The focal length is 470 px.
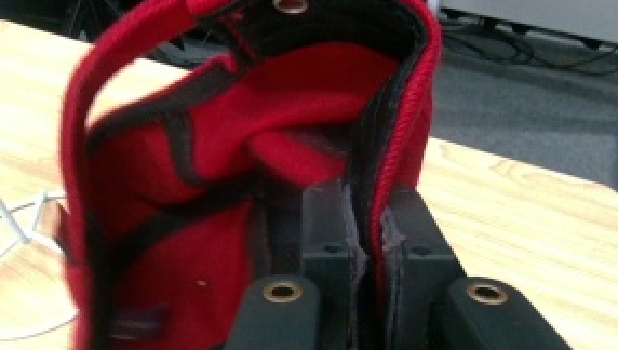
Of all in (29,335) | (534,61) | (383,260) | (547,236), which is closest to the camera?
(383,260)

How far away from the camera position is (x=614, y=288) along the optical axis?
339mm

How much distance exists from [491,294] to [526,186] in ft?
1.262

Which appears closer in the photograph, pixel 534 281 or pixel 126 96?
pixel 534 281

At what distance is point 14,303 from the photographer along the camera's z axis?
1.052 feet

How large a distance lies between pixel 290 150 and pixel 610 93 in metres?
1.886

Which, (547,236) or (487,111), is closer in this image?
(547,236)

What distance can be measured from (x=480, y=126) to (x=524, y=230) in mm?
1211

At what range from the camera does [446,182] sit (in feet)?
1.382

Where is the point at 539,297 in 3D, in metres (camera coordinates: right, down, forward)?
(0.166, 0.088, 0.332)

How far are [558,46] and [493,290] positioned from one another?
214.0 centimetres

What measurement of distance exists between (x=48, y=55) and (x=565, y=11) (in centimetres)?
145.0

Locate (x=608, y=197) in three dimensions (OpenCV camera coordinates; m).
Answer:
(0.264, 0.020, 0.411)

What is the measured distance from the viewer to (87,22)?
1.495 m

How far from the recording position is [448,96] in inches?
64.90

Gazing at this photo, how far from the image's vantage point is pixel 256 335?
0.062 meters

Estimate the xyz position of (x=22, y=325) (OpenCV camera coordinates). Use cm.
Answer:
(-19.1, 10.1, 30.8)

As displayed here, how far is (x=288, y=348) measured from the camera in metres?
0.060

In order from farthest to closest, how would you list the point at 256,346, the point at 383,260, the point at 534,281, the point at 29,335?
1. the point at 534,281
2. the point at 29,335
3. the point at 383,260
4. the point at 256,346

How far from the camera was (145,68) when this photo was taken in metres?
0.561

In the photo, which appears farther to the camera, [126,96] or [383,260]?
[126,96]

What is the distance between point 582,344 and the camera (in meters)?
0.305

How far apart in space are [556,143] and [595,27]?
369 millimetres
